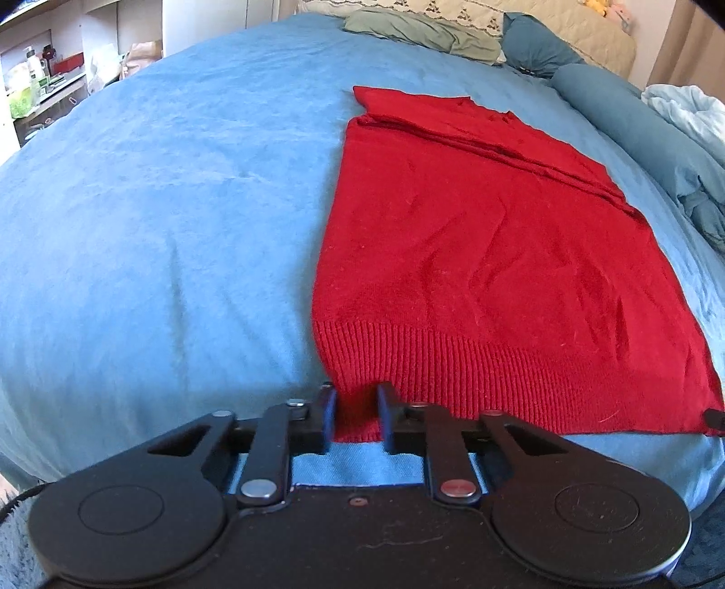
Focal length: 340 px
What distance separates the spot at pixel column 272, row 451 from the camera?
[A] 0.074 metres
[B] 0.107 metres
A
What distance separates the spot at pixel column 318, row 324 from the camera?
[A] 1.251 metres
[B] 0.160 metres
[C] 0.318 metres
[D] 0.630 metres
B
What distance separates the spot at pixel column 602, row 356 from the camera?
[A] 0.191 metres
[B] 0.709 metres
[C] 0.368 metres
A
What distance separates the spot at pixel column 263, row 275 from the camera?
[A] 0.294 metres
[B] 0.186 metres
B
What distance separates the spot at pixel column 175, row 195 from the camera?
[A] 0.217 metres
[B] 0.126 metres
A
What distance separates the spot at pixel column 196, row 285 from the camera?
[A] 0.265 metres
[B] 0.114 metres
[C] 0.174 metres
C
